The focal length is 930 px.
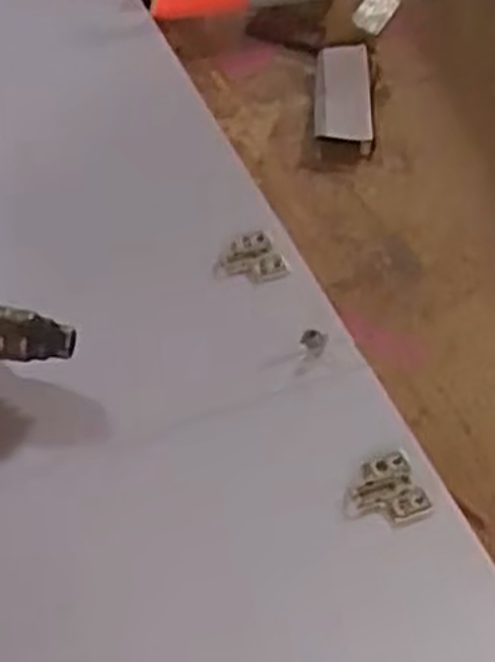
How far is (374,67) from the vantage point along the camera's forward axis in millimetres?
965

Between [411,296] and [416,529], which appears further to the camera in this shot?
[411,296]

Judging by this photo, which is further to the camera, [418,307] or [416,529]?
[418,307]

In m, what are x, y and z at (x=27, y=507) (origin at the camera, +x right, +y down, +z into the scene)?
(-0.141, 0.114, 0.593)

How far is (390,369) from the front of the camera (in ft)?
2.335

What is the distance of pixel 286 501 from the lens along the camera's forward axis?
0.605m

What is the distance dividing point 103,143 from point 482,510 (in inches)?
18.48

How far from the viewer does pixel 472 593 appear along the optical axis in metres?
0.565

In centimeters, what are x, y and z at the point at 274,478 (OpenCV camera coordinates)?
(1.8, 9.8, 61.3)

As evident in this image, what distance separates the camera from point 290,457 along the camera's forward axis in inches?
24.57

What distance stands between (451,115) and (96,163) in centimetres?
36.2

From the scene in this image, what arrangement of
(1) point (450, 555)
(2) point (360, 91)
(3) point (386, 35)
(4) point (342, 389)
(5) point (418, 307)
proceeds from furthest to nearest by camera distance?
(3) point (386, 35) > (2) point (360, 91) > (5) point (418, 307) > (4) point (342, 389) > (1) point (450, 555)

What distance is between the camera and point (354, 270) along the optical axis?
2.611 feet

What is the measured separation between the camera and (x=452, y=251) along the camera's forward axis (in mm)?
802

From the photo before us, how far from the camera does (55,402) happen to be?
0.653 meters

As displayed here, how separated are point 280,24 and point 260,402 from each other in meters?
0.531

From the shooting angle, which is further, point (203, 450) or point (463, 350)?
point (463, 350)

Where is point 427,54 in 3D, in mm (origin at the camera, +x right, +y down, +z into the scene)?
(195, -300, 1006)

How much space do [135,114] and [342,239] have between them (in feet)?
0.756

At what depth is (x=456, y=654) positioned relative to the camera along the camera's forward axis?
55.2 centimetres

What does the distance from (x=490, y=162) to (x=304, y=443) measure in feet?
1.333

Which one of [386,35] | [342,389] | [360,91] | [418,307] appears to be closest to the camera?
[342,389]

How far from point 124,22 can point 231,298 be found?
40.3 centimetres
